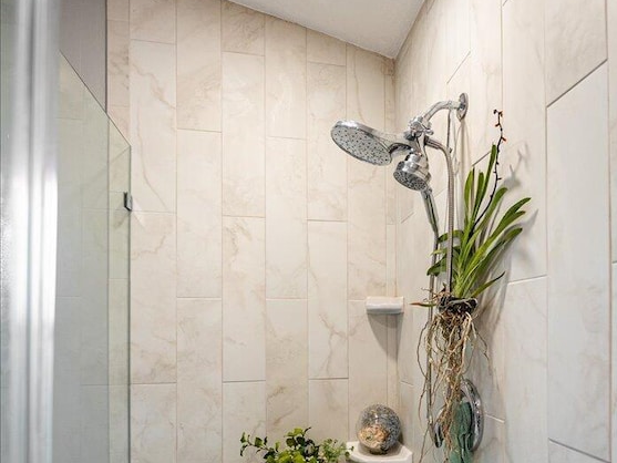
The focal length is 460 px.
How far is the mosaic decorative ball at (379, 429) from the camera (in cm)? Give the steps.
Edges: (379, 404), (379, 455)
True size ≈ 15.0 cm
Size in pixels = 455 − 404 = 51 px
Depth = focal length × true size ÷ size in pixels = 460 × 15.0 ÷ 51 = 135.3 cm
